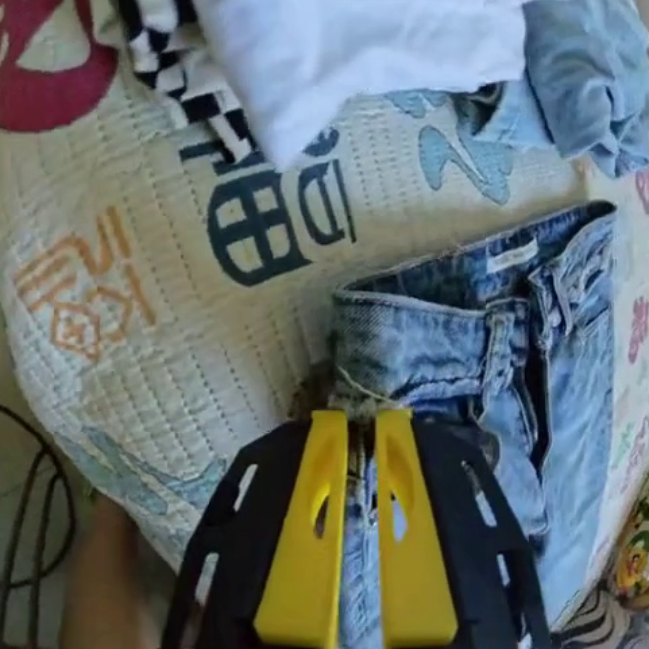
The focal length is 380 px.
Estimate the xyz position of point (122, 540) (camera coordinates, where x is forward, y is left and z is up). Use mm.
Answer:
(407, 277, -268)

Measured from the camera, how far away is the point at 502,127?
0.759 ft

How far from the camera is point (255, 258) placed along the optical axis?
0.591 feet

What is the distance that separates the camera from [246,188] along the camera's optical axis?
17.4cm

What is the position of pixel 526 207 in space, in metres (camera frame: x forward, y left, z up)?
(0.308, -0.177, 0.113)

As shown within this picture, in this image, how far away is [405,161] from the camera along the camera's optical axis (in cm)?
23.2

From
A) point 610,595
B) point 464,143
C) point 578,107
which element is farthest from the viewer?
point 610,595

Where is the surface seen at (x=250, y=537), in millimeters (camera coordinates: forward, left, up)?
(72, 17, -45)

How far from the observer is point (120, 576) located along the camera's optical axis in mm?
349

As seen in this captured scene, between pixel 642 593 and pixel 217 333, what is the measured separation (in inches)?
67.99

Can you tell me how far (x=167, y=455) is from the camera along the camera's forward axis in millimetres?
184

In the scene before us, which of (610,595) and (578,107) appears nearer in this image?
(578,107)

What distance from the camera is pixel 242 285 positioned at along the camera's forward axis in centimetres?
17.8

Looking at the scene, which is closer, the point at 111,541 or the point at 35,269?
the point at 35,269

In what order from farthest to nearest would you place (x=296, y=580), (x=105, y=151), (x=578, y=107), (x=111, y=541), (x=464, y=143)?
(x=111, y=541) → (x=464, y=143) → (x=578, y=107) → (x=105, y=151) → (x=296, y=580)

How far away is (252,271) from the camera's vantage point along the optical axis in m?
0.180

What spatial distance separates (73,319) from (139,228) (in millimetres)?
53

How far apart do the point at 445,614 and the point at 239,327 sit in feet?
0.491

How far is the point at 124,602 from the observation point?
31.5cm

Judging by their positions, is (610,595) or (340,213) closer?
(340,213)

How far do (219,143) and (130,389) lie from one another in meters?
0.123

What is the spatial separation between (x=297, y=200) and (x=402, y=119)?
10.1 cm

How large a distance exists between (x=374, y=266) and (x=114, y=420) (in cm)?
17.2
